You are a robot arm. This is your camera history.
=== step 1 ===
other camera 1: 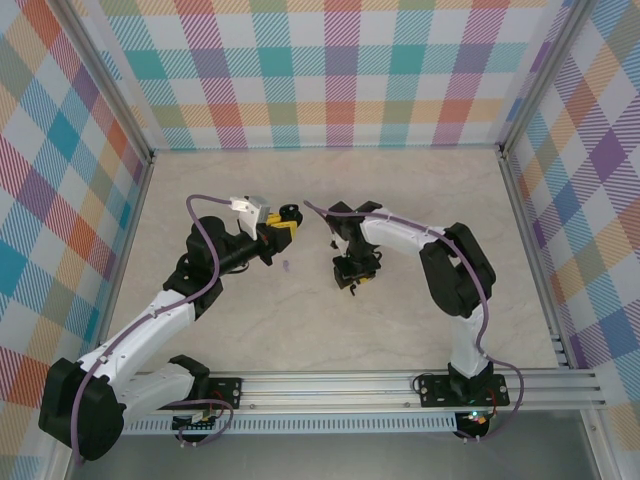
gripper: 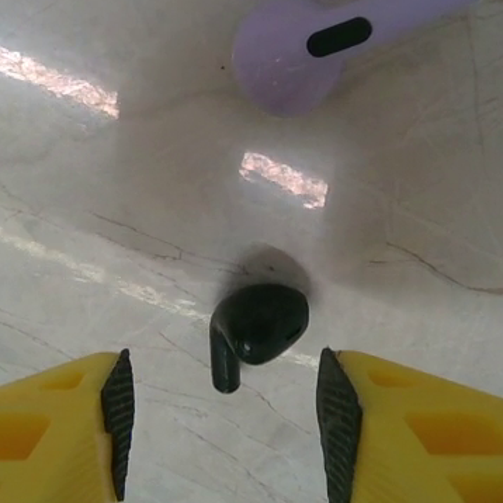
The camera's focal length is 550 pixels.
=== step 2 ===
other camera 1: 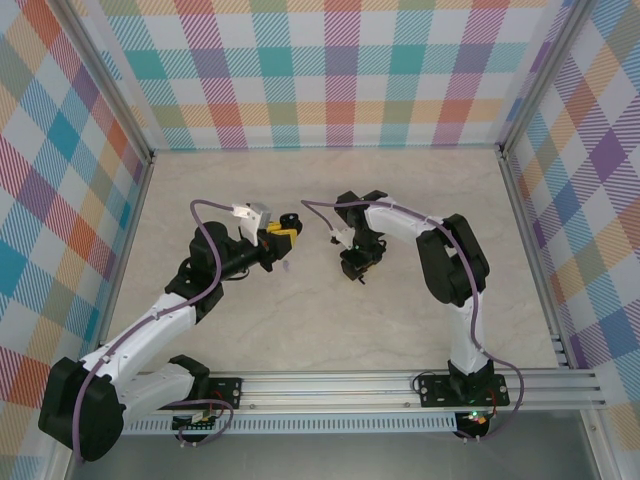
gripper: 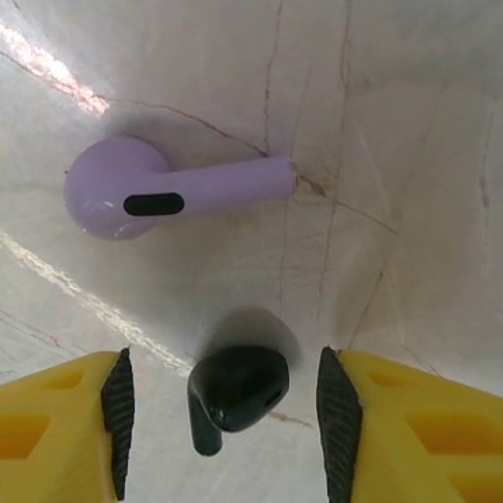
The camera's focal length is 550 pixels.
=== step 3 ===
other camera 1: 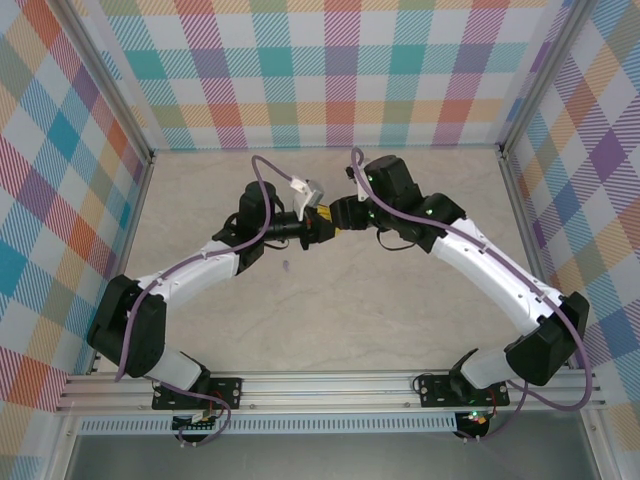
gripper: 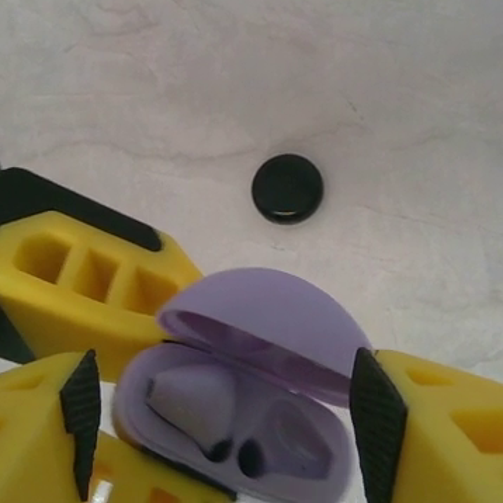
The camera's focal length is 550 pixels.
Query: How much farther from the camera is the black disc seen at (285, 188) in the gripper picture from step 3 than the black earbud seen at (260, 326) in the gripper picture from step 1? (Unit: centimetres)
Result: 28.6 cm
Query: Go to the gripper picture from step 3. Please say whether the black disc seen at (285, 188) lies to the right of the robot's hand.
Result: yes
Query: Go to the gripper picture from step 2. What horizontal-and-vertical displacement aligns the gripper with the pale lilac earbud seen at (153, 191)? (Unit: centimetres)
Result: 0.9 cm left, 3.9 cm up
